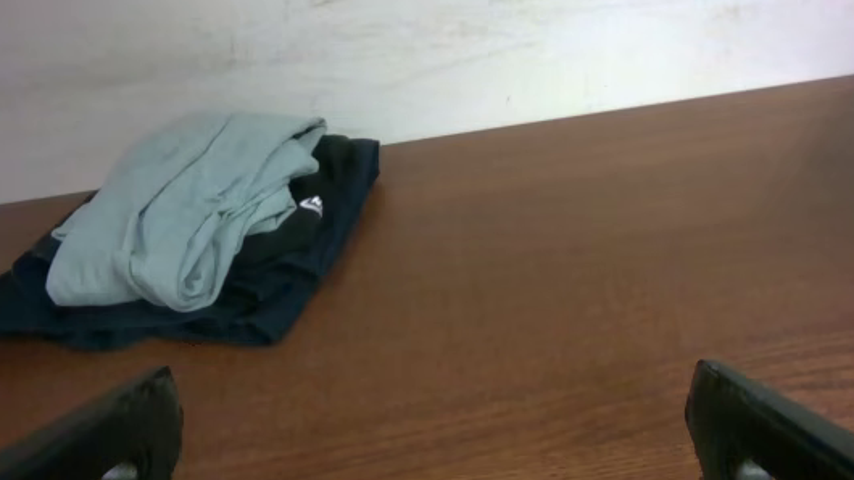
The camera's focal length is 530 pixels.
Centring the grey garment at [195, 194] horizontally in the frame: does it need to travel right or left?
right

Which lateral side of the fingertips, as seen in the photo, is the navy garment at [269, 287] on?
left

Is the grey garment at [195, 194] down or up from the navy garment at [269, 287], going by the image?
up

